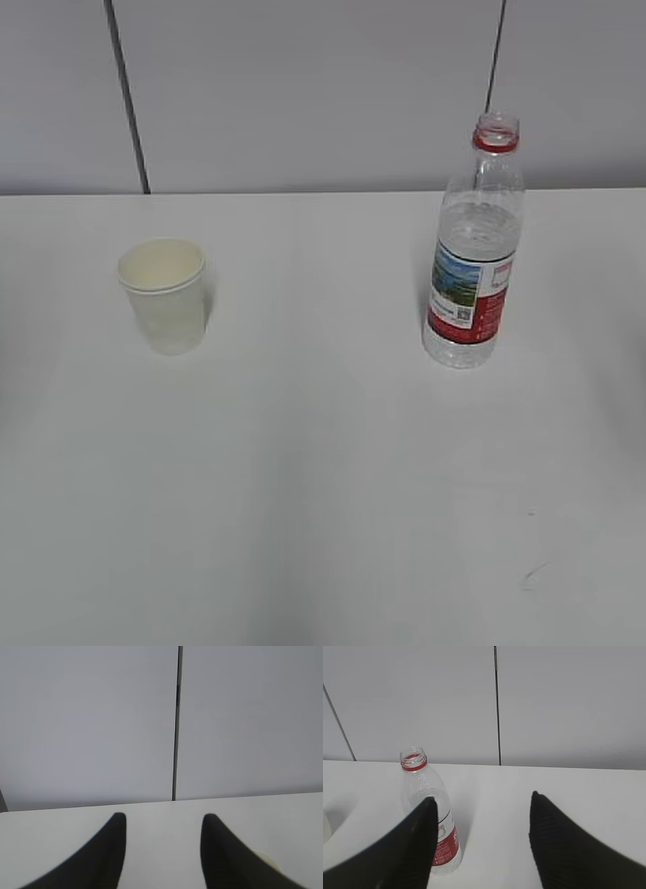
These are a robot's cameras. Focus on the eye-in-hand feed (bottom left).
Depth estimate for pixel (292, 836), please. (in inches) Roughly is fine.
Pixel (292, 836) has a depth from the camera of 20 in.
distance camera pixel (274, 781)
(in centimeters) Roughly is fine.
Pixel (274, 781) sits 62 cm from the camera.
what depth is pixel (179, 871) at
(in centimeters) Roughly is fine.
In camera coordinates, pixel (179, 871) has a depth of 43 cm.
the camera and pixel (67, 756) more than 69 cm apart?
nope
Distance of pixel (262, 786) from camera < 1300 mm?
yep
